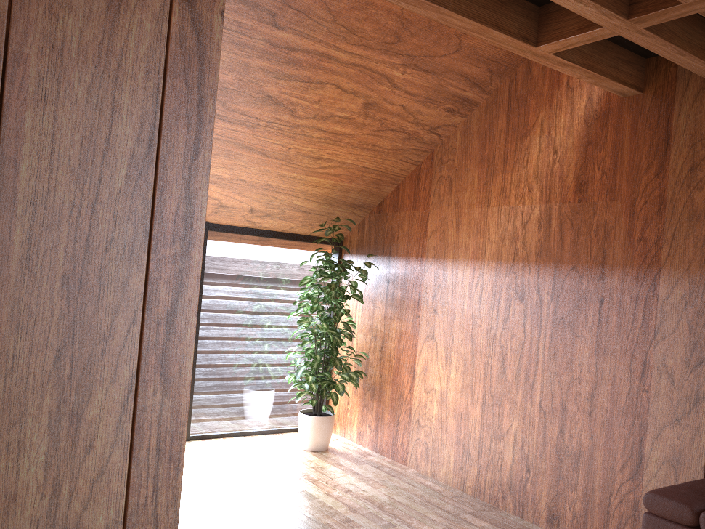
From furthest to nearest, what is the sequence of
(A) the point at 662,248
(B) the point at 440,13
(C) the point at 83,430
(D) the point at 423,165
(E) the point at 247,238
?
1. (E) the point at 247,238
2. (D) the point at 423,165
3. (A) the point at 662,248
4. (B) the point at 440,13
5. (C) the point at 83,430

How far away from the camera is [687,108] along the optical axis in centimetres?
299

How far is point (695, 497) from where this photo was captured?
236 cm

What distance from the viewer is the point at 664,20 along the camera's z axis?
7.69 feet

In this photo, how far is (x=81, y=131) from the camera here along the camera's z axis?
4.20 ft

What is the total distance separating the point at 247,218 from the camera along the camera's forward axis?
4.67 meters

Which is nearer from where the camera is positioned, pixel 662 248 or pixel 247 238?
pixel 662 248

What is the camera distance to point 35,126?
48.5 inches

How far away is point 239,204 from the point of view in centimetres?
449

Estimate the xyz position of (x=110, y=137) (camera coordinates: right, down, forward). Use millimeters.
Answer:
(-489, -256, 1312)

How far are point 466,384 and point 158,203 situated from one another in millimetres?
2987

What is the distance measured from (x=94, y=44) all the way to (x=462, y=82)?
2.91 m

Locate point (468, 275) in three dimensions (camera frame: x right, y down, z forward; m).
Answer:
(0.73, 0.07, 4.06)

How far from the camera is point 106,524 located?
1332mm

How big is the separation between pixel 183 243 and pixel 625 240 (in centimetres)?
249

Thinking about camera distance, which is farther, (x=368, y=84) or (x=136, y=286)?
(x=368, y=84)

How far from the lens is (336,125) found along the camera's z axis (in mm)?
3967

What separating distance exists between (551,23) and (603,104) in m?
0.87

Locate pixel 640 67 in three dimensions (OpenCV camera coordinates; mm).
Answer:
(1419, -967, 3162)

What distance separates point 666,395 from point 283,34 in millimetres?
2534

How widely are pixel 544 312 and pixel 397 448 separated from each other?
1567 mm

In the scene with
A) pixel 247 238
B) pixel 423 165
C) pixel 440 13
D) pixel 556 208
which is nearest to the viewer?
pixel 440 13

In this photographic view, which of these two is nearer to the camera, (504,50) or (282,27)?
(282,27)
